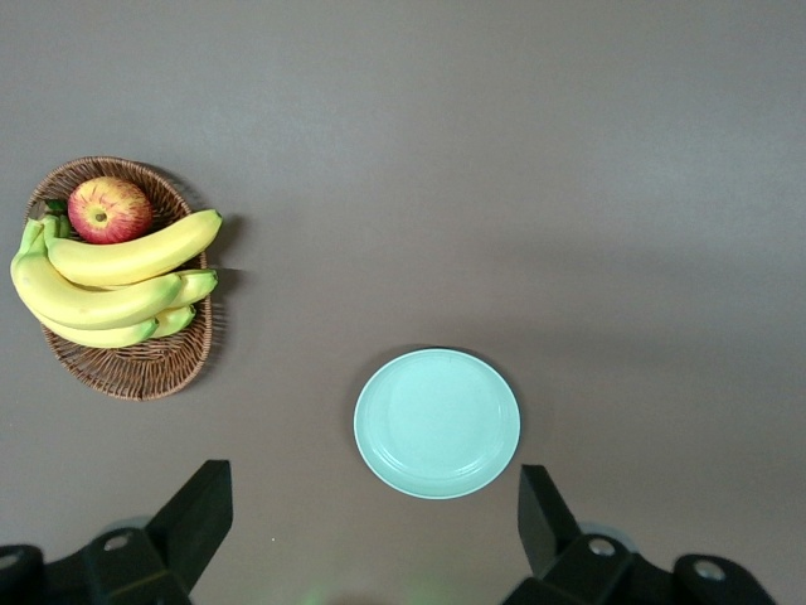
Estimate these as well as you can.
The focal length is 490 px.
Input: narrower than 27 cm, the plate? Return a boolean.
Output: True
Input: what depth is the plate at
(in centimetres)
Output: 60.7 cm, roughly.
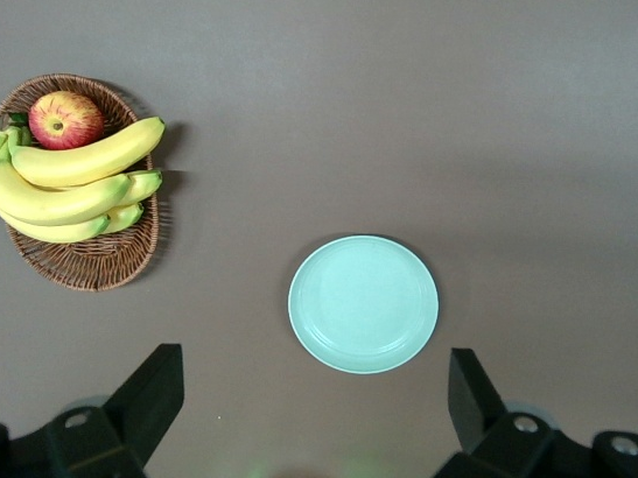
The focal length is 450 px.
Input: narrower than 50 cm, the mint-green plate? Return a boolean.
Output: True
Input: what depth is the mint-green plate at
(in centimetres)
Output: 62.1 cm, roughly.
